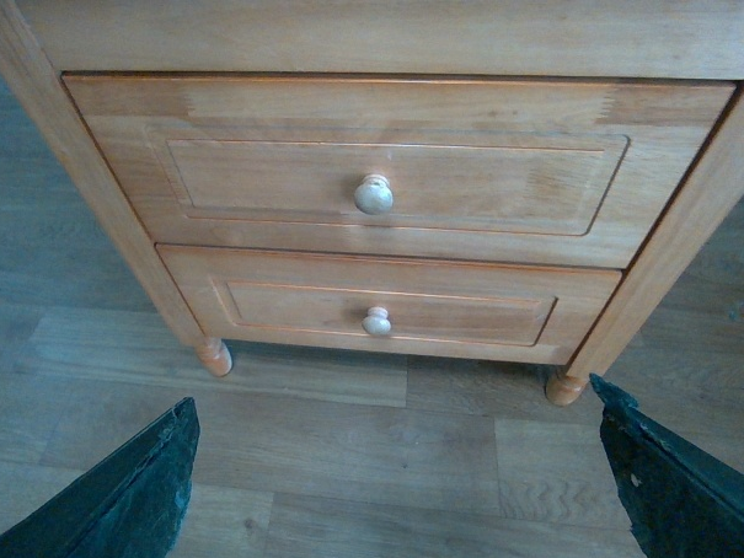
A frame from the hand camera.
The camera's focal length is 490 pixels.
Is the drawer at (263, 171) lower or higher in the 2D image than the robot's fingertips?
higher
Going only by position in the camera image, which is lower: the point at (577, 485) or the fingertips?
the point at (577, 485)
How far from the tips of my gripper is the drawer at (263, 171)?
257 millimeters
